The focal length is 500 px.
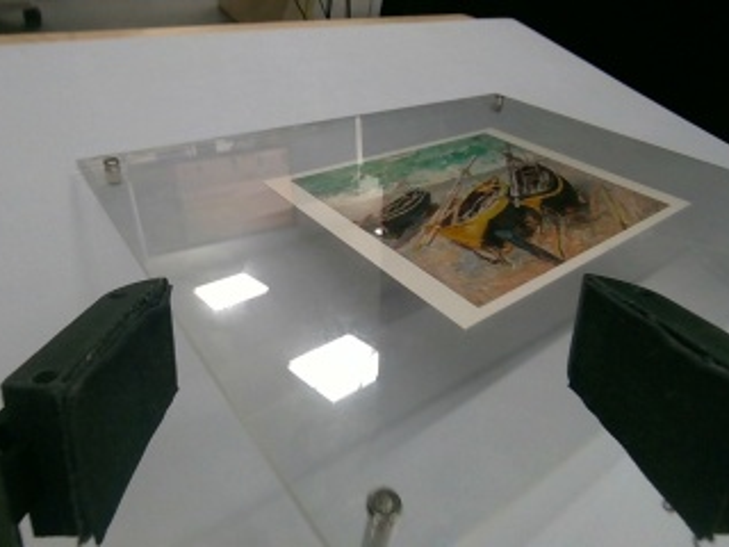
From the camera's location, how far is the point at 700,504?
0.072 metres

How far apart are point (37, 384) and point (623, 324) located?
0.088m

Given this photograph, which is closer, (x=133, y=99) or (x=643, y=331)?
(x=643, y=331)

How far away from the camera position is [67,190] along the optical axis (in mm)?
237

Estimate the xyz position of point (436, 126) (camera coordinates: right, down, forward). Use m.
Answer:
(0.050, -0.104, 0.356)

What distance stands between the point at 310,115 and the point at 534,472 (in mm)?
259

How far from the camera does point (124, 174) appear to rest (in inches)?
10.04

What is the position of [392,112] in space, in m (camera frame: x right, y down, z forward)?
(0.020, -0.120, 0.374)

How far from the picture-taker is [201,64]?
356mm

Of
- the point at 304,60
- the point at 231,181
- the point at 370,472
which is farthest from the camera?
the point at 304,60

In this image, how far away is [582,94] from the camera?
0.495 meters

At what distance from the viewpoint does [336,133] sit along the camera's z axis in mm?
329

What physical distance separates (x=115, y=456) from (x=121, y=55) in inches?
13.88

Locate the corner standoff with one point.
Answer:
[381,513]

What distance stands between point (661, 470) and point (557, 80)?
19.72 inches

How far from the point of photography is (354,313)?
0.745 feet

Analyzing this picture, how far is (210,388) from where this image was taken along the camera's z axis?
0.614 feet

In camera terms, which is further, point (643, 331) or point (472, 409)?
point (472, 409)
